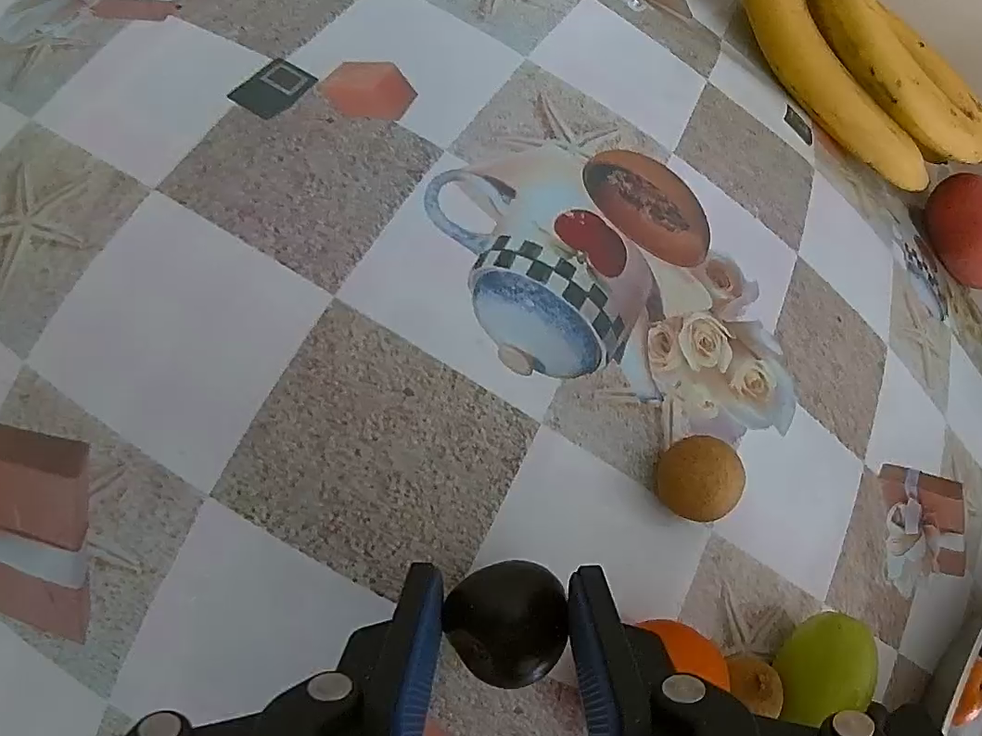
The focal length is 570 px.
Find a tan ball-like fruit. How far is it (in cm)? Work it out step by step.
Position in the image: (699, 476)
Edge pixels: (685, 519), (713, 437)
Size in the image = √((713 - 685)² + (519 - 437)²) = 87 px
Physical size ≈ 2.5 cm
Depth = focal length × physical size / size in the image = 570 × 2.5 / 87 = 16.4 cm
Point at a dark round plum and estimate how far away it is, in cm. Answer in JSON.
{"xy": [505, 622], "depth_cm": 11.3}
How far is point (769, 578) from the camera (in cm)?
17.8
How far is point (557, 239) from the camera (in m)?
0.17
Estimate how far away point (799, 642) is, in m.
0.16
